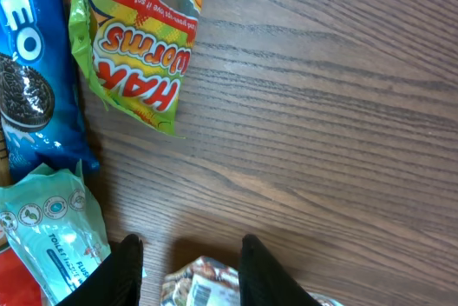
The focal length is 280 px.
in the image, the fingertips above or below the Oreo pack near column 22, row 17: below
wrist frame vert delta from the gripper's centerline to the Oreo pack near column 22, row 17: up 7 cm
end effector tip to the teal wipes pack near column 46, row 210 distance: 12 cm
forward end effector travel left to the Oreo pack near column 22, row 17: 10 cm
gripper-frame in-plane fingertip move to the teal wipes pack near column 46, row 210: left 9 cm; down 4 cm
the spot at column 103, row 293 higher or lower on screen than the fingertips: lower
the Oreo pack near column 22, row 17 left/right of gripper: left
